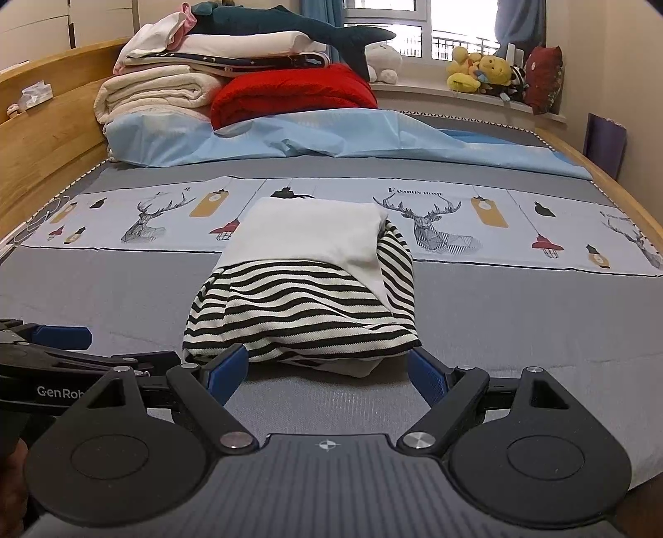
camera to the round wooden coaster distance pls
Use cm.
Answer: Not in this picture.
Point to the light blue sheet.
Answer: <332, 137>
Report the depth value at the spot at pixel <222, 56>. Use cm.
Answer: 84.6
How far from the camera would you say the red quilt is, in cm?
Answer: 83.2
What's the distance from my viewpoint to the spot at pixel <243, 133>, in cm?
Answer: 91.5
